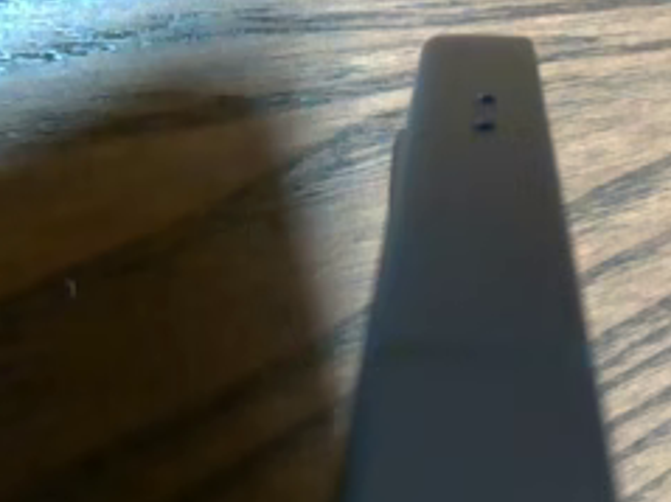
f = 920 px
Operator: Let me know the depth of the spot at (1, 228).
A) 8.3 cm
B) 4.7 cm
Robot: A
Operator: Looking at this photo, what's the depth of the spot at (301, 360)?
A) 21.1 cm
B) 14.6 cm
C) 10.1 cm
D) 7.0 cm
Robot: C
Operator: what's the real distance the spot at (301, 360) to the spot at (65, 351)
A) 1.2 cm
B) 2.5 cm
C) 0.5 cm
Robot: B
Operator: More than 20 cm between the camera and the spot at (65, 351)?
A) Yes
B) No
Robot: B
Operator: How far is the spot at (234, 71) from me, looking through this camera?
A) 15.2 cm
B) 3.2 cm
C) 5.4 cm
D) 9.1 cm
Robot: D
